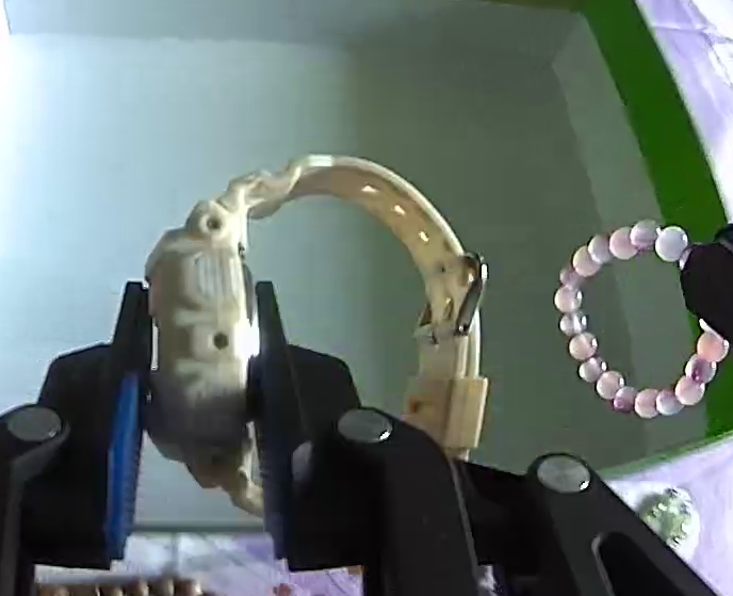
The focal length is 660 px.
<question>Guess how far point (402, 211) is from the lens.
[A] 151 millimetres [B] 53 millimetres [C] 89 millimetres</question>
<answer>A</answer>
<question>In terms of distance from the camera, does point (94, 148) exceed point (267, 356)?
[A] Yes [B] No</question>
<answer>A</answer>
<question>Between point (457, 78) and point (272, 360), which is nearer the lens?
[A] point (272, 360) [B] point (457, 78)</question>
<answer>A</answer>
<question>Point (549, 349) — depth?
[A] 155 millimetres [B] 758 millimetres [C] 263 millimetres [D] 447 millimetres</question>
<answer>C</answer>
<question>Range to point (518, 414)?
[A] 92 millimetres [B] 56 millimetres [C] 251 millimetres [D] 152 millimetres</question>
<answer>C</answer>
